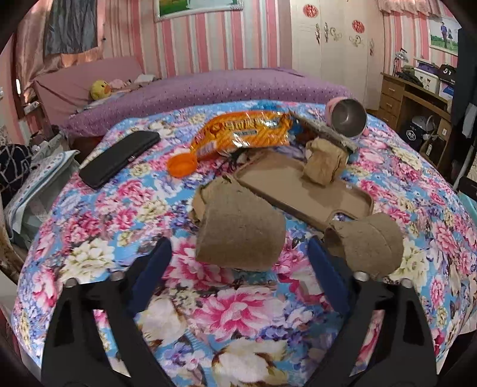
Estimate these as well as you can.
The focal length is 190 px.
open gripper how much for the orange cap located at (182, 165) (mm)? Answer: Looks like 41 millimetres.
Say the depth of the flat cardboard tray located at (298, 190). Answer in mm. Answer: Estimated at 187 millimetres.
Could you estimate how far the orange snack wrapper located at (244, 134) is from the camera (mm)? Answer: The orange snack wrapper located at (244, 134) sits about 224 millimetres away.
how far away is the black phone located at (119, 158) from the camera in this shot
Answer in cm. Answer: Maybe 24.3 centimetres.
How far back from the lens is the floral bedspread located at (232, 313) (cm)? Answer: Approximately 9.3 centimetres.
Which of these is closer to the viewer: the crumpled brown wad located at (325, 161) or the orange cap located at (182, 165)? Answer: The crumpled brown wad, by the look of it.
